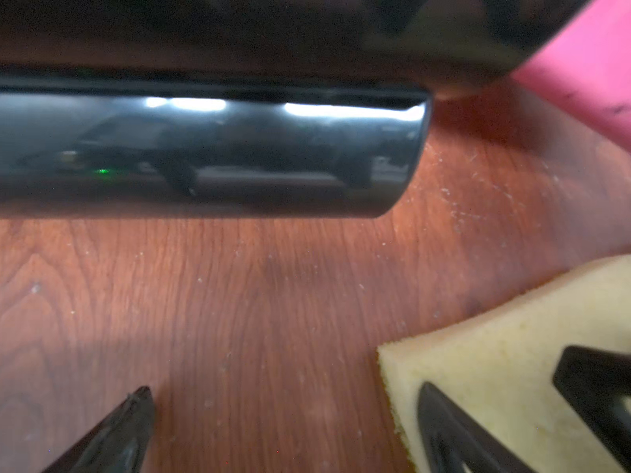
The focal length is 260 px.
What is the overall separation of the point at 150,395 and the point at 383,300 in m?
0.10

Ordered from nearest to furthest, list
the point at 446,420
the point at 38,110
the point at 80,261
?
1. the point at 38,110
2. the point at 446,420
3. the point at 80,261

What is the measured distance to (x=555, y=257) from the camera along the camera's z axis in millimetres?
143

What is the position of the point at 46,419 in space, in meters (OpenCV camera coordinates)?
(-0.096, 0.061, 0.082)

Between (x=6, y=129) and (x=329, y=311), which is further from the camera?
(x=329, y=311)

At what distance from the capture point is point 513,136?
165mm

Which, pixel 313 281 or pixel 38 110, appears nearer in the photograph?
pixel 38 110

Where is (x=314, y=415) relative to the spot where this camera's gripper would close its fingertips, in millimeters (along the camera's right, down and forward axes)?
(10, 10, 6)

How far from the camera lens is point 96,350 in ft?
0.30

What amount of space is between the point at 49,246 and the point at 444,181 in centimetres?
18.7

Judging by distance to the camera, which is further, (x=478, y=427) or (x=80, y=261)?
(x=80, y=261)

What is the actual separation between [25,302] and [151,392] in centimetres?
6.2

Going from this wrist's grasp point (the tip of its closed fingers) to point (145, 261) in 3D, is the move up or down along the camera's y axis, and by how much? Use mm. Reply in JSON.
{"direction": "up", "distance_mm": 43}

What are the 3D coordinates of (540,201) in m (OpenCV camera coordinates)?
(0.115, -0.017, 0.153)

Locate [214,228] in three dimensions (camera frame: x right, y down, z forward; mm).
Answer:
(-46, -3, 116)

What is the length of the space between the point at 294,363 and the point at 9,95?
11.1 centimetres

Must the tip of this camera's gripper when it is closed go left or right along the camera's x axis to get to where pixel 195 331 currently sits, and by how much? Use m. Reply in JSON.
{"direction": "left", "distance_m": 0.038}

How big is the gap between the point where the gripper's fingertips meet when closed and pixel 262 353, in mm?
17

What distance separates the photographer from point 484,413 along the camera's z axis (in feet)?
0.32

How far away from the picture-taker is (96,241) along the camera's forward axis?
104 millimetres

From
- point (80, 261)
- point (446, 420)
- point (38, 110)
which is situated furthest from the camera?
point (80, 261)

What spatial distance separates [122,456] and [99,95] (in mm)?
92

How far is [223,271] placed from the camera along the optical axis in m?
0.11

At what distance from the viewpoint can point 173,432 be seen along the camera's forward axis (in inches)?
3.47

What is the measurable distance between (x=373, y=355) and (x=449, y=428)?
3.5cm

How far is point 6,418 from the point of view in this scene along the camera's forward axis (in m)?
0.08

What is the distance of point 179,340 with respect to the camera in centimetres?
9.8
